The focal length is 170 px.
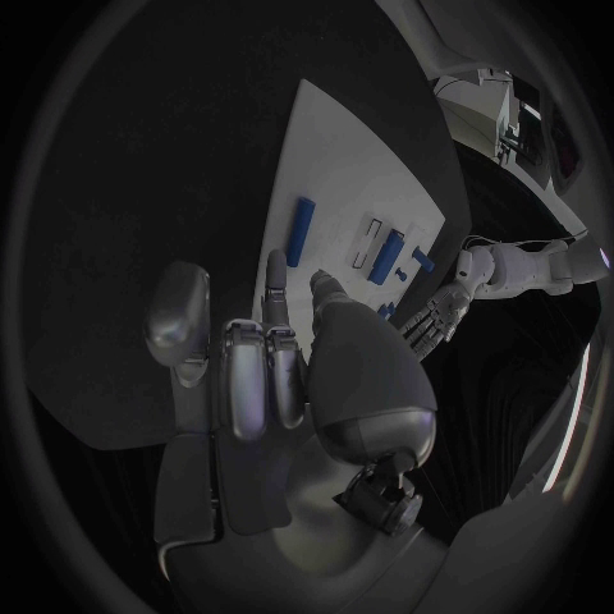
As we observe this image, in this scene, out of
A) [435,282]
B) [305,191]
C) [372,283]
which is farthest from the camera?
[435,282]

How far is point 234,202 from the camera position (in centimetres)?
11.7

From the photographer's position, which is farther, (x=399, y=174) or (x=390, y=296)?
(x=390, y=296)

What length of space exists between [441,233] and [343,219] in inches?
13.71

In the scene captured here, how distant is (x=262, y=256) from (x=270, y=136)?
0.086 m

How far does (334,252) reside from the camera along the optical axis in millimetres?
195

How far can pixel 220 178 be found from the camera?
101mm

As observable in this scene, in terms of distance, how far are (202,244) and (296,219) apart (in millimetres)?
81

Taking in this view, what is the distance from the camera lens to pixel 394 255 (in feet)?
0.661

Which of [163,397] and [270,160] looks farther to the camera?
[163,397]

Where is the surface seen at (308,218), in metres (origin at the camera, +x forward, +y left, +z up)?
(0.140, -0.005, 0.060)

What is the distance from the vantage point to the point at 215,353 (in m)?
0.205

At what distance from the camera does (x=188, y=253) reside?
121 millimetres

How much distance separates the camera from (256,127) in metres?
0.091

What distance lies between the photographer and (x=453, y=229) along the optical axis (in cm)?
36.2

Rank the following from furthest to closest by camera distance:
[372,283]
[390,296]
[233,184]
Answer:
[390,296], [372,283], [233,184]

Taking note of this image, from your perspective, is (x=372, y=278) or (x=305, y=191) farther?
(x=372, y=278)

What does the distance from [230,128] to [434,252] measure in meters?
0.485

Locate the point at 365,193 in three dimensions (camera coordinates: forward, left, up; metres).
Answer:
(0.164, -0.067, 0.097)

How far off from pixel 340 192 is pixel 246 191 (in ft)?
0.293

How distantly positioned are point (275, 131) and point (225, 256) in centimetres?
9.2

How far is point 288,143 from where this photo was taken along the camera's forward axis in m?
0.105

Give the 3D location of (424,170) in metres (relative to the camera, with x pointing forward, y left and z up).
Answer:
(0.185, -0.177, 0.158)
